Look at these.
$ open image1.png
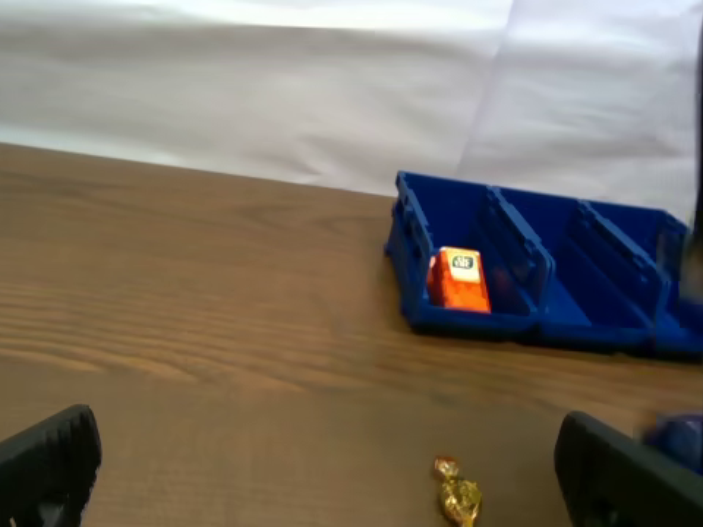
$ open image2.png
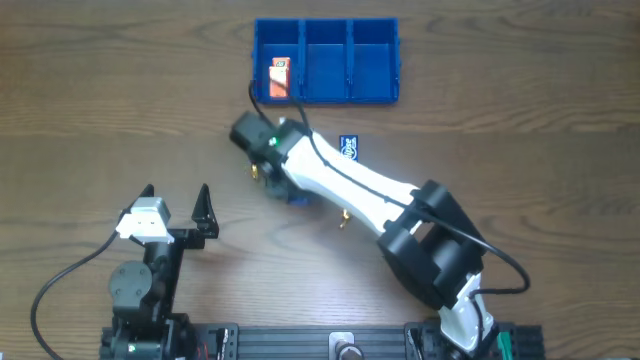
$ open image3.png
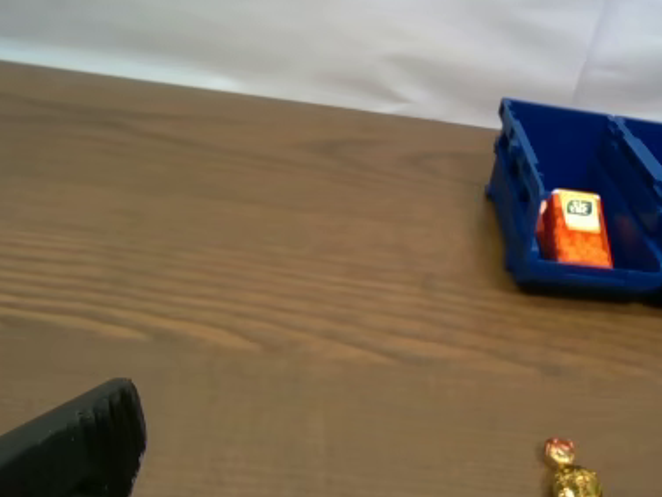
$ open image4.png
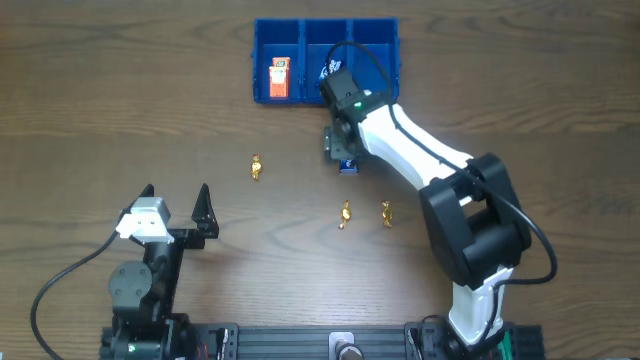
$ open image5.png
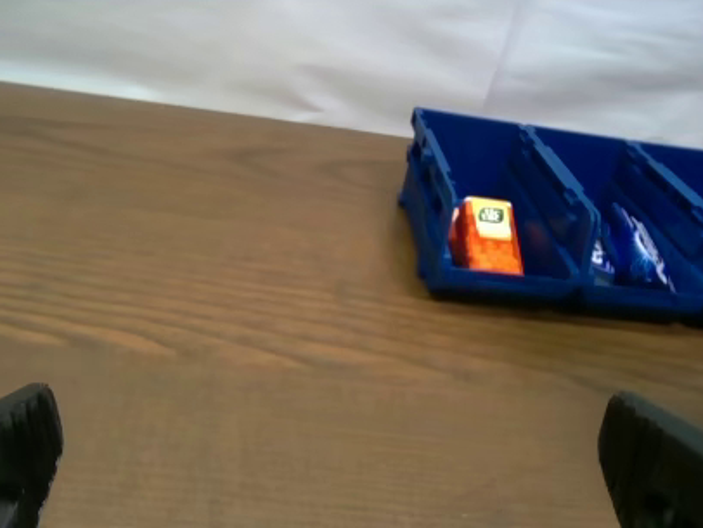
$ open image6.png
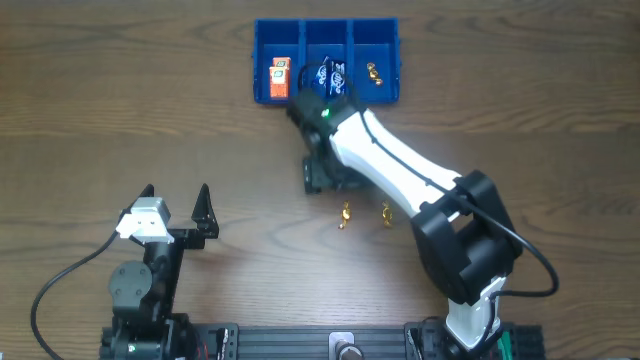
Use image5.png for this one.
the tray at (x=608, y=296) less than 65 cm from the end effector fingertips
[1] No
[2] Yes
[2] Yes
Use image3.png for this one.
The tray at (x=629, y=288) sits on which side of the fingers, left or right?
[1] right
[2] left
[1] right
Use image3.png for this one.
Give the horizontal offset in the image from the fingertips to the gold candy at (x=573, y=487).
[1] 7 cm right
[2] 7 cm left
[1] 7 cm right
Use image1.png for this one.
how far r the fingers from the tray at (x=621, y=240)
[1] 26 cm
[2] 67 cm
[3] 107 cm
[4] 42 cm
[4] 42 cm
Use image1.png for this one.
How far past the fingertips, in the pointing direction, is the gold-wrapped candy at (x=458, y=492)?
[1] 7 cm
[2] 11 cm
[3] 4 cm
[2] 11 cm
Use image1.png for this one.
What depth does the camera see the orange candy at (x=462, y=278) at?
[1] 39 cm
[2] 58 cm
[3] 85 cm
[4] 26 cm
[1] 39 cm
